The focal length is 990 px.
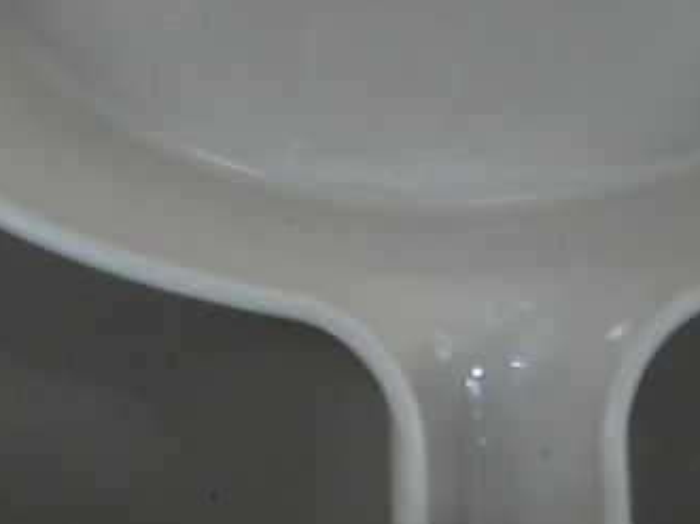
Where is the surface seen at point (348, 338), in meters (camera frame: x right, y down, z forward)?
(0.000, 0.010, 0.135)

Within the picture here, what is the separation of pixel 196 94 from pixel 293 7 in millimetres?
25

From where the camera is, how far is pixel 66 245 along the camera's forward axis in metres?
0.132

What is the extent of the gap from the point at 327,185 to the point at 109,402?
0.211 feet

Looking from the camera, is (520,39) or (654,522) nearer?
(520,39)

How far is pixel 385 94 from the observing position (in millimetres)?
188

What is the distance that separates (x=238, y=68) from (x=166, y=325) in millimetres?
53

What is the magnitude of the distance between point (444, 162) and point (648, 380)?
67 millimetres

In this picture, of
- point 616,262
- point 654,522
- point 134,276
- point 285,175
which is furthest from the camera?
point 654,522

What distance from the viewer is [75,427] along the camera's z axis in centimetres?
20.5

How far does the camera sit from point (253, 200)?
0.174 m

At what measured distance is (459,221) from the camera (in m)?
0.179

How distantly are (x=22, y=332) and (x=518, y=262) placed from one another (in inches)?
4.01

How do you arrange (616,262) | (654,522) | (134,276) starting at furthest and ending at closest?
(654,522) → (616,262) → (134,276)

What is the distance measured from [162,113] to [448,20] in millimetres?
56

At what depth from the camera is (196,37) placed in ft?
0.618

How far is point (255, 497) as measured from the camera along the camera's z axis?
0.209m

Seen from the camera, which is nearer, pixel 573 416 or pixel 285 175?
pixel 573 416

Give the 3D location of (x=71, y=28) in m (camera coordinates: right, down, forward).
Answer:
(-0.051, -0.043, 0.188)

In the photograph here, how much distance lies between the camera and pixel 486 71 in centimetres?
18.7

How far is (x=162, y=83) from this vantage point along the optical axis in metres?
0.188

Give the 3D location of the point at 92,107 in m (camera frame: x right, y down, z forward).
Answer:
(-0.046, -0.028, 0.184)

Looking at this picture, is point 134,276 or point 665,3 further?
point 665,3
